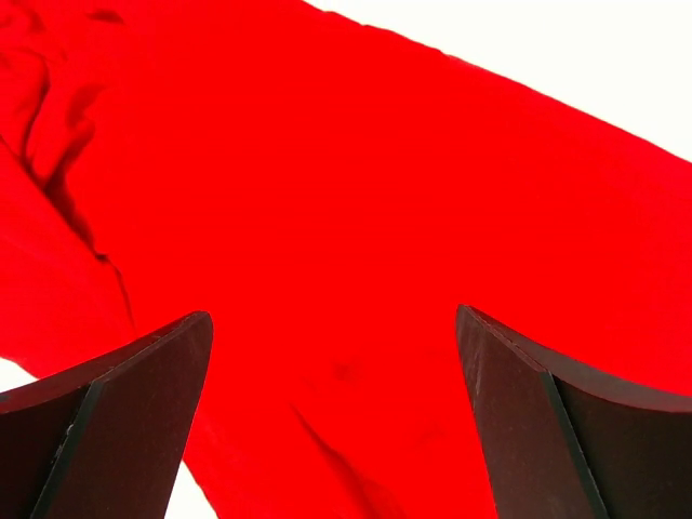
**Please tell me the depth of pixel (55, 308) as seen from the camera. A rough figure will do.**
Depth: 30 cm.

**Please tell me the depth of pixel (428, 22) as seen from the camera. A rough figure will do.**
Depth: 20 cm.

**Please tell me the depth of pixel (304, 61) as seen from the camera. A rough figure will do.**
Depth: 22 cm.

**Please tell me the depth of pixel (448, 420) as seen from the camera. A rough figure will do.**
Depth: 25 cm.

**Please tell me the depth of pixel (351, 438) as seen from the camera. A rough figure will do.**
Depth: 27 cm.

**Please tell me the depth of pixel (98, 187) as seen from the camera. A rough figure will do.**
Depth: 26 cm.

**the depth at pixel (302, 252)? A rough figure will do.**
Depth: 25 cm.

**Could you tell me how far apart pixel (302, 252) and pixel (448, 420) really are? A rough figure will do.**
Around 13 cm, point to point.

